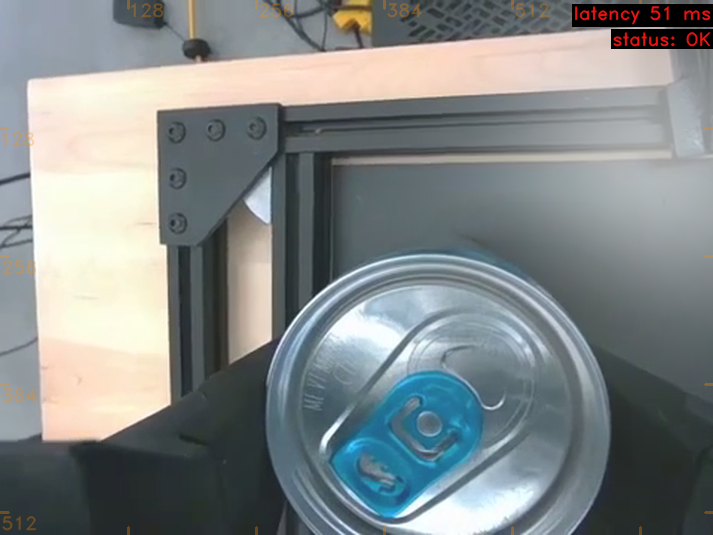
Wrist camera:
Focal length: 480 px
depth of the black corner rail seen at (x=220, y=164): 21 centimeters
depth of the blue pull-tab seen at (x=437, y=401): 7 centimeters
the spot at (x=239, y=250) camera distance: 23 centimeters
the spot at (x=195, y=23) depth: 114 centimeters
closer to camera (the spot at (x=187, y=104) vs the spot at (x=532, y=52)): the spot at (x=532, y=52)
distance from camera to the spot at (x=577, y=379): 7 centimeters
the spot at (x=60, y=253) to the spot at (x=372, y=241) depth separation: 5 centimeters
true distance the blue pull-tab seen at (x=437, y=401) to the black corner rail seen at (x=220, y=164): 17 centimeters
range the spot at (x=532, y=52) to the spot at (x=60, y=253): 26 centimeters
